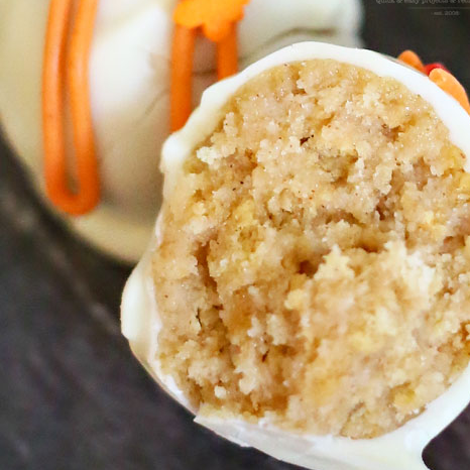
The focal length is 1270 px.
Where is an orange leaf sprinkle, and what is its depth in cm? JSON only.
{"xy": [212, 7], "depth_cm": 11.9}
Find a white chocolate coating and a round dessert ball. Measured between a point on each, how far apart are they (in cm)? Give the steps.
White chocolate coating: pixel (437, 415), depth ≈ 10.4 cm
Round dessert ball: pixel (331, 263), depth ≈ 10.3 cm
Difference across the image ≈ 1.5 cm
Depth difference = 10.4 - 10.3 = 0.1 cm
Total distance = √(difference across the image² + depth difference²) = √(1.5² + 0.1²) = 1.5 cm
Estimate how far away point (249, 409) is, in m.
0.105
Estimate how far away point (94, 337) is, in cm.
14.5
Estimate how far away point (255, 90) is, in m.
0.108
